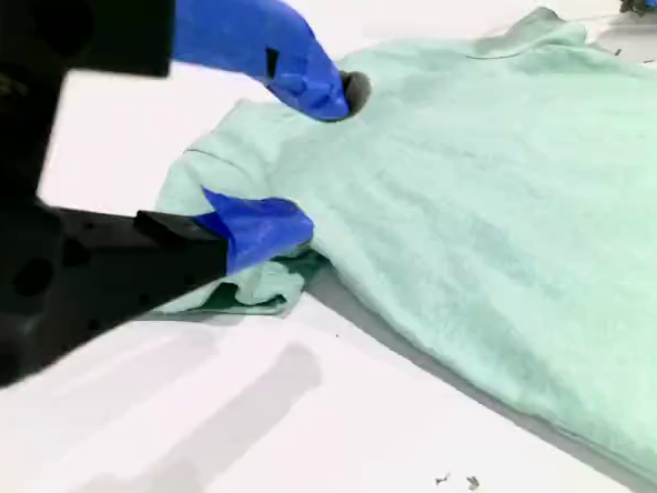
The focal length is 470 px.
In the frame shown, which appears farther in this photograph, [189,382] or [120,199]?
[120,199]

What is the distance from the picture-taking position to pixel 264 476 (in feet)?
0.42

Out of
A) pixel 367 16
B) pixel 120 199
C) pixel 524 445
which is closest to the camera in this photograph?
pixel 524 445

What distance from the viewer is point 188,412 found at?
0.474 feet

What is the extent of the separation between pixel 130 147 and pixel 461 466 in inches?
9.44

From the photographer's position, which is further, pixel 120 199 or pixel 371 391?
pixel 120 199

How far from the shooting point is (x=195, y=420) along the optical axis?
142mm

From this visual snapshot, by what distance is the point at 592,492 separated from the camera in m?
0.12

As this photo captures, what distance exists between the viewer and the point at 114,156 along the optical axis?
265 mm

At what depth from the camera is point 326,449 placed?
131mm

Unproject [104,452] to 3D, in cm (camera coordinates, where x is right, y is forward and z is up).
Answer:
(-6.1, 13.8, -6.2)

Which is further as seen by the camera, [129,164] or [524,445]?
[129,164]

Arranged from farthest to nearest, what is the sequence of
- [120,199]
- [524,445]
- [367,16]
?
[367,16] > [120,199] > [524,445]

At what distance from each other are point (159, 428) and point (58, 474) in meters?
0.03

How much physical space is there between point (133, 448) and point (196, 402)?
0.02 m

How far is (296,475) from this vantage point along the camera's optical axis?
127 mm

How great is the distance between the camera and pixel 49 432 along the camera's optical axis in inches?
5.70

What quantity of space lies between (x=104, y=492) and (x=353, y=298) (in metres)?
0.09

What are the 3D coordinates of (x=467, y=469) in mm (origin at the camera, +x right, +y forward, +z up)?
(36, 124, -63)

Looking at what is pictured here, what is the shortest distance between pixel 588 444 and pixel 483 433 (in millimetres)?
26

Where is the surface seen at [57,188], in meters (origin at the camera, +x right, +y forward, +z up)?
(-0.132, 0.244, 0.032)

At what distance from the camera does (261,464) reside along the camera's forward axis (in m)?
0.13

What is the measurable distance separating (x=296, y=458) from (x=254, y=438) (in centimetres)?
1.4
